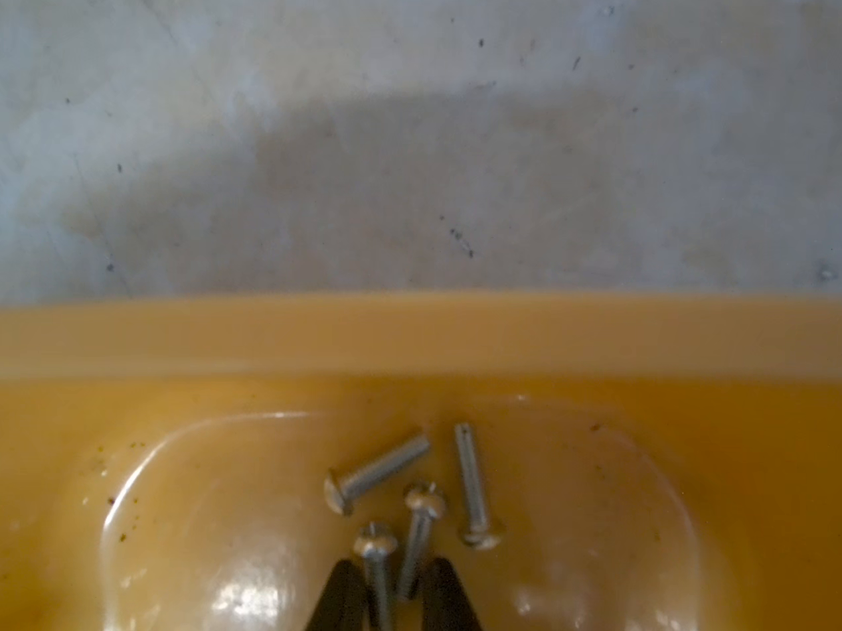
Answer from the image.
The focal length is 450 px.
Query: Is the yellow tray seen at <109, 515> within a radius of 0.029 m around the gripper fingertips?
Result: No.
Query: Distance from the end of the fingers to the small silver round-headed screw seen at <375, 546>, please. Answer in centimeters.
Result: Approximately 1.6 cm.
